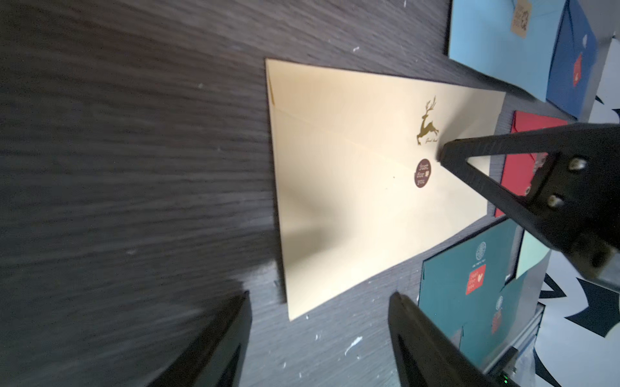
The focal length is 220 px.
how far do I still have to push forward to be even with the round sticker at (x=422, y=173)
Around 7.3 cm forward.
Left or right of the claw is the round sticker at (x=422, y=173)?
Pretty sure it's right.
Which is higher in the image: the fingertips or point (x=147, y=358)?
In the image, the fingertips appear higher than point (x=147, y=358).
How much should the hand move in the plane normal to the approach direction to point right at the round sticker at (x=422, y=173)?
Shift 7.3 cm right and 3.0 cm up.
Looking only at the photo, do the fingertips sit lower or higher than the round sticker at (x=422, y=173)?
In the photo, the fingertips appear lower than the round sticker at (x=422, y=173).
